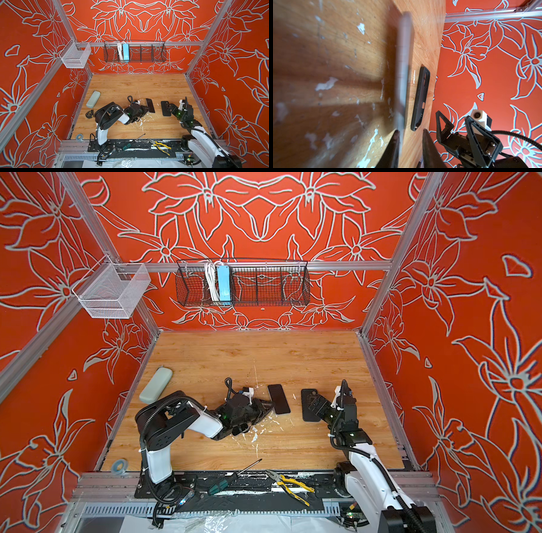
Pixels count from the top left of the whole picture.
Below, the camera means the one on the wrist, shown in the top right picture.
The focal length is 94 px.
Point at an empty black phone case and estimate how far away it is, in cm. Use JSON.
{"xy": [420, 98], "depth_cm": 24.2}
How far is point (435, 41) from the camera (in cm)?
36.6
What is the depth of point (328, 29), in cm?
5.3
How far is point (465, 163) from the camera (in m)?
0.228
